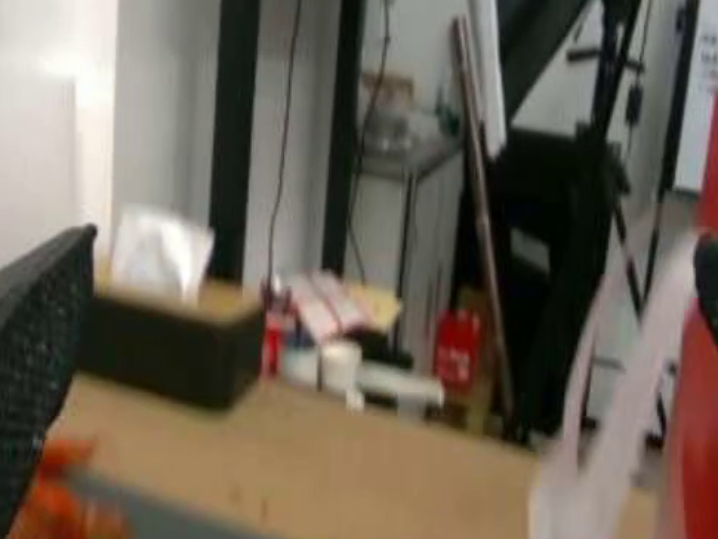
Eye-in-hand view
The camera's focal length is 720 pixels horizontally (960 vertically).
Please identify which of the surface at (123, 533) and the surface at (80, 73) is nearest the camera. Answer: The surface at (123, 533).
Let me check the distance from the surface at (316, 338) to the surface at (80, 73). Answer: 55.3 centimeters.
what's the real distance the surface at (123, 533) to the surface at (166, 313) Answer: 21.4 centimeters.
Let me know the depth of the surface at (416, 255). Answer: 204.6 centimeters.
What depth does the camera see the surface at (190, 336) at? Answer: 71.6 centimeters.
